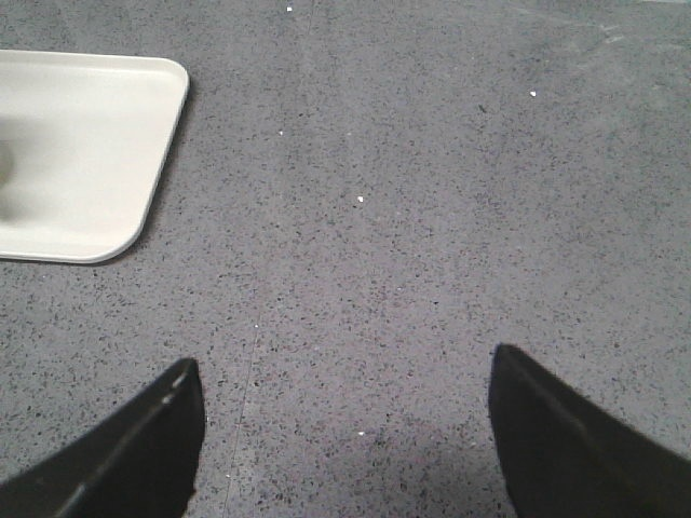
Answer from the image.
1. Distance of the surface at <129, 446> from the lens?
7.9 cm
2. Is the surface at <86, 485> nearer than 11 cm to the camera or not? Reply YES or NO.
YES
3. From the camera's viewpoint, is the surface at <641, 237> closer in than the surface at <357, 75>? Reply YES or NO.
YES
4. Check which of the surface at <563, 420> and the surface at <27, 21> is farther from the camera.
the surface at <27, 21>
5. If I'm looking through this camera, how far away is the surface at <346, 111>?
47.3 cm
